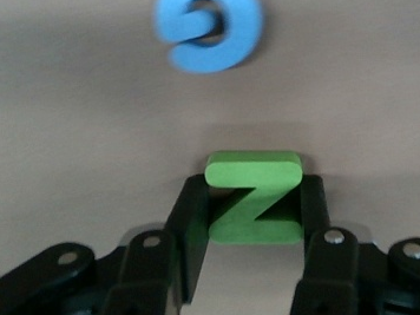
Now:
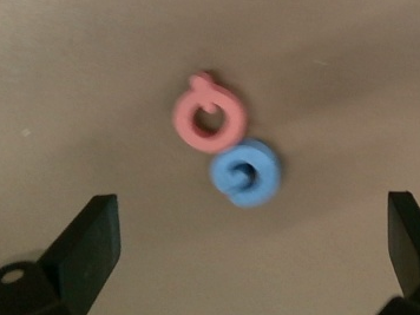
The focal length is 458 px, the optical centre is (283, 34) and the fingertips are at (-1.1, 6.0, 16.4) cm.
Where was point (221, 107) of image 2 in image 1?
out of view
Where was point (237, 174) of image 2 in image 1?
[198, 14]
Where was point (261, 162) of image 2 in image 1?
[238, 3]
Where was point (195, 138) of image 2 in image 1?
out of view
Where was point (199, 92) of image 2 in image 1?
out of view
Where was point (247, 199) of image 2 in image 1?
[197, 61]
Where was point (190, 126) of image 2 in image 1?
out of view
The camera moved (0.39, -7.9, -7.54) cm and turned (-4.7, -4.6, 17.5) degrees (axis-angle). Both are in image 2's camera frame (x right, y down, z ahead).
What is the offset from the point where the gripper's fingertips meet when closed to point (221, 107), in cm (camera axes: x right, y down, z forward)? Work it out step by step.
Match in image 1: out of view, so can't triangulate
Depth ≈ 22.0 cm
Right of the camera = (x − centre x) × depth / focal length = (221 − 283) × 22.0 / 458 = -3.0 cm
Down from the camera = (y − centre y) × depth / focal length = (107 − 34) × 22.0 / 458 = 3.5 cm
Offset = (right, down, depth) − fingertips = (-3.0, 3.5, 22.0) − (-1.1, 6.0, 16.4) = (-1.9, -2.5, 5.6) cm
Would the fingertips close on that exact spot? no
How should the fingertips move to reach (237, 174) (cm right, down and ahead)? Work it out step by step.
Match in image 1: (198, 14)
Lens distortion: small
With the camera's turn undone = (198, 14) rotated by (4.7, 4.6, -17.5) degrees = (227, -2)
Disparity in y = -2 − 174 = -176 px
Pixels from centre = -2 − 34 = -36 px
Depth = (focal length × move down − pixels from centre × move ahead) / disparity = (458 × (-7.9) − (-36) × (-7.54)) / (-176) = (-3618.2 − 271.44) / (-176) = -3889.64 / (-176) = 22.1 cm
Right of the camera = (x − centre x) × depth / focal length = (237 − 283) × 22.1 / 458 = -2.2 cm
Down from the camera = (y − centre y) × depth / focal length = (174 − 34) × 22.1 / 458 = 6.8 cm
Offset = (right, down, depth) − fingertips = (-2.2, 6.8, 22.1) − (-1.1, 6.0, 16.4) = (-1.1, 0.8, 5.7) cm
Would the fingertips close on that exact spot? no
